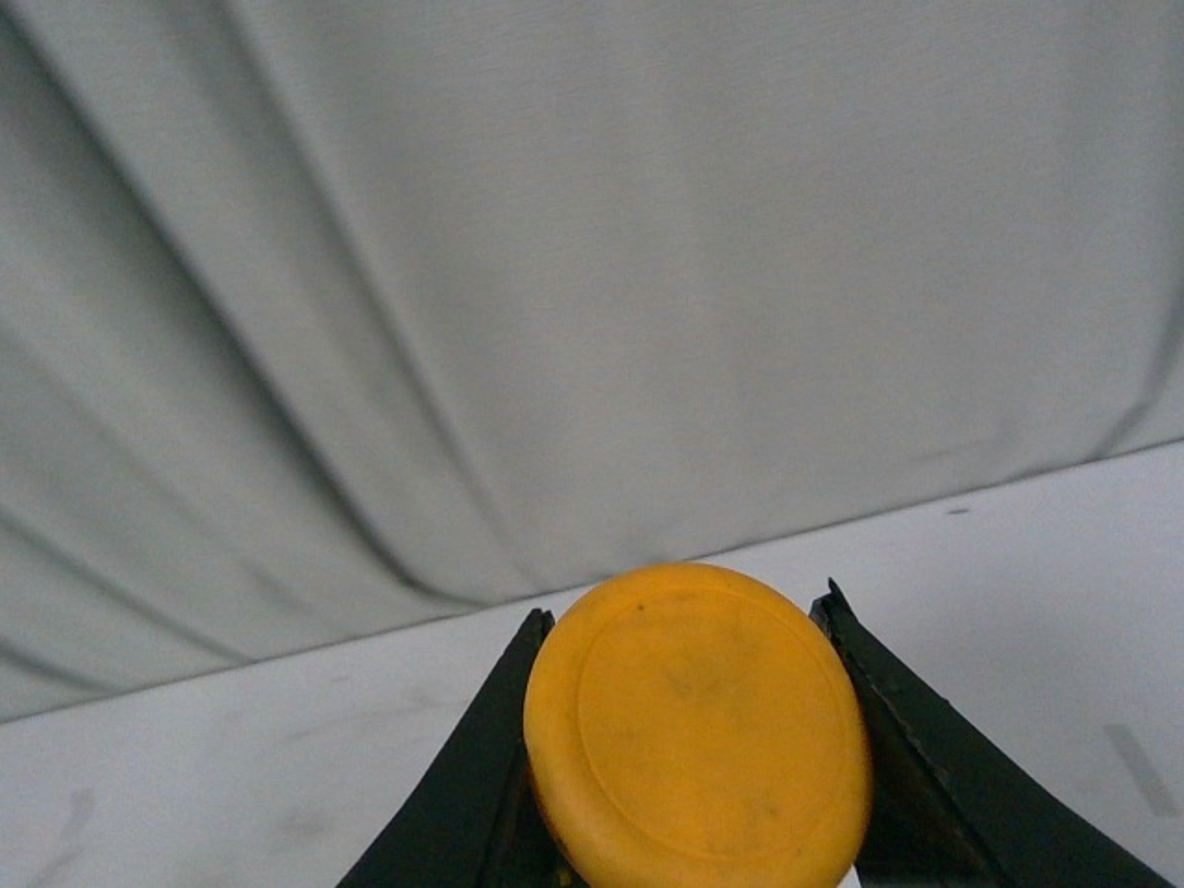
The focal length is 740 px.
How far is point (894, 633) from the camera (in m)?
0.372
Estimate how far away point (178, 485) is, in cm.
35.8
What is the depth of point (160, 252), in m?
0.289
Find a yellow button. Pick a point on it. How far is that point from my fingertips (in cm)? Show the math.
Where the fingertips would meet: at (651, 618), depth ≈ 10.0 cm
Yellow button: at (696, 740), depth ≈ 7.0 cm
Forward = object depth - fingertip depth = 7.0 - 10.0 = -3.0 cm
Right of the fingertips ≈ 0.2 cm
Down from the fingertips ≈ 0.5 cm
Total distance = sqrt(forward^2 + right^2 + down^2) = sqrt((-3.0)^2 + 0.2^2 + 0.5^2) = 3.0 cm
